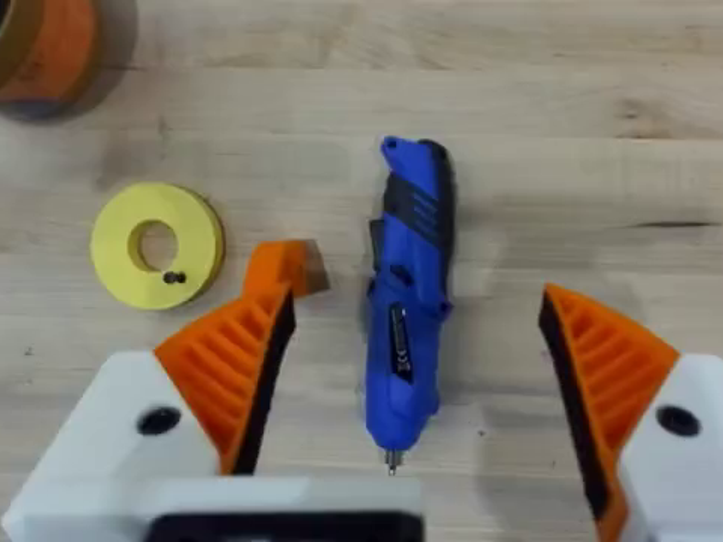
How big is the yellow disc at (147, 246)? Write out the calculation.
Physical span: about 9.2 cm
Edges: (91, 246), (223, 246)
Span in pixels = 223 - 91 = 132 px
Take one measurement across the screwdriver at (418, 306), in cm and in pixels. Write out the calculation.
Physical span: about 5.3 cm
Edges: (369, 305), (450, 308)
Span in pixels = sqrt((450 - 369)^2 + (308 - 305)^2) = 81 px
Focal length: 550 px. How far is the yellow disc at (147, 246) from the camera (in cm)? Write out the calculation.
Depth = focal length * physical span / span in pixels = 550 * 9.2 / 132 = 38.3 cm
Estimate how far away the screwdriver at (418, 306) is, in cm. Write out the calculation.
Depth = focal length * physical span / span in pixels = 550 * 5.3 / 81 = 36.0 cm
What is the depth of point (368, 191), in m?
0.39
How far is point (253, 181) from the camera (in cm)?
39.1
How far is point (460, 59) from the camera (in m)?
0.38
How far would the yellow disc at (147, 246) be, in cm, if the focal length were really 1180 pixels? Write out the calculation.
Depth = focal length * physical span / span in pixels = 1180 * 9.2 / 132 = 82.2 cm
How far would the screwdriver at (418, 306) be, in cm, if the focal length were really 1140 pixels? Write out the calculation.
Depth = focal length * physical span / span in pixels = 1140 * 5.3 / 81 = 74.6 cm
